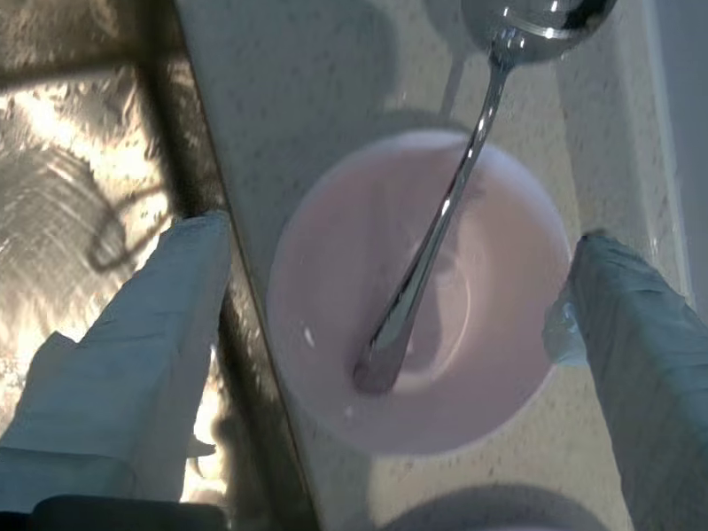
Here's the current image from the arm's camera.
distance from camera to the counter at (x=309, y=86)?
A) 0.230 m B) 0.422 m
A
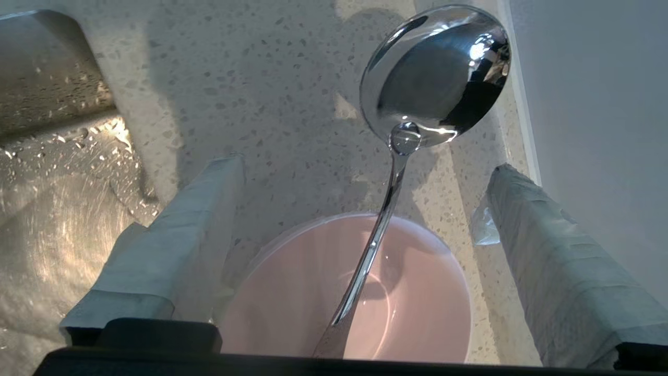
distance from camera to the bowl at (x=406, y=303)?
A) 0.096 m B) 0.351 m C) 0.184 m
C
